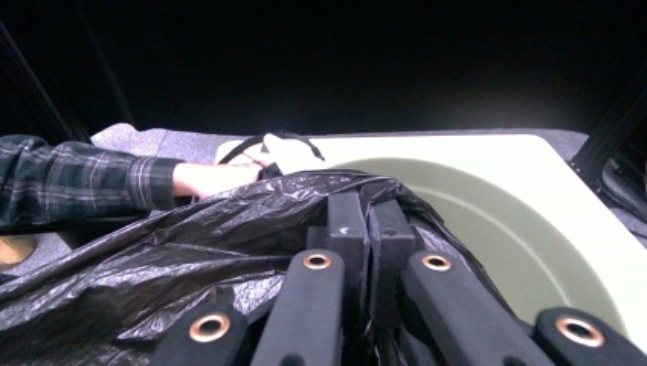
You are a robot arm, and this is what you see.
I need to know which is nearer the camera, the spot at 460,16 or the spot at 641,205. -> the spot at 460,16
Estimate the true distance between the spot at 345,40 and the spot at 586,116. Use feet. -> 3.5 ft
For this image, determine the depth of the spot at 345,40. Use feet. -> 3.6 ft
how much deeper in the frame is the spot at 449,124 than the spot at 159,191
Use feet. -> 3.1 ft
